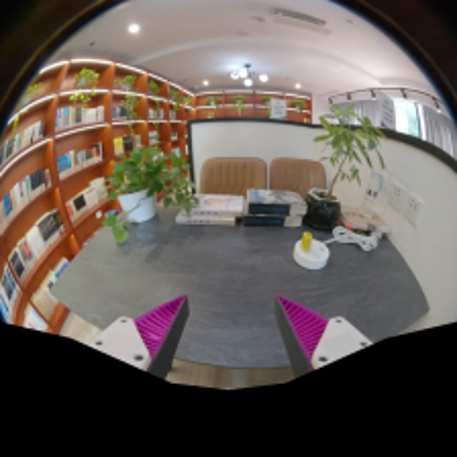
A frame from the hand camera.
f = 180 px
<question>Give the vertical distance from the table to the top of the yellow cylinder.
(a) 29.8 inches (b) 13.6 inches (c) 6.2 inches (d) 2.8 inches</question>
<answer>(d)</answer>
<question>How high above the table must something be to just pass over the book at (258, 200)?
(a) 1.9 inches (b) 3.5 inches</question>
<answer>(b)</answer>
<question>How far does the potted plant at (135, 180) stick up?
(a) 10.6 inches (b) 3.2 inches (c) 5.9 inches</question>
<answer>(a)</answer>
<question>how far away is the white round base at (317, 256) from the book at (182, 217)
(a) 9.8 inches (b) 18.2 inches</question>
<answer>(b)</answer>
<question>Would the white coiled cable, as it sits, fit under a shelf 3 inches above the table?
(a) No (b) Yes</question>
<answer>(b)</answer>
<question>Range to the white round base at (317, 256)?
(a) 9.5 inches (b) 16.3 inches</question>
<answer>(b)</answer>
